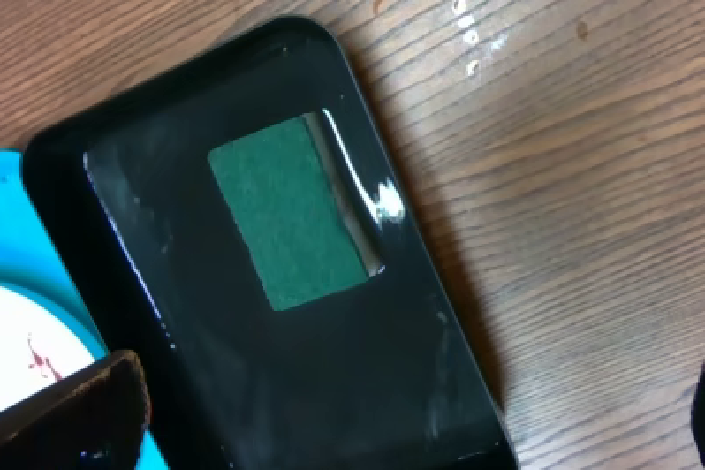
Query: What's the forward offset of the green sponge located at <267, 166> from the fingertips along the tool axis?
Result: The green sponge located at <267, 166>: 0.19 meters.
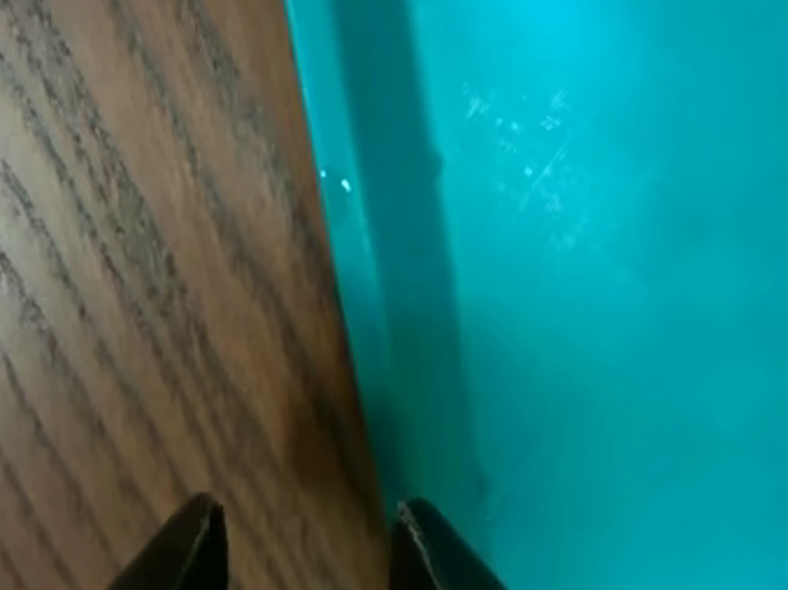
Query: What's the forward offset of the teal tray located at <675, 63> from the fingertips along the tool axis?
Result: The teal tray located at <675, 63>: 0.03 meters.
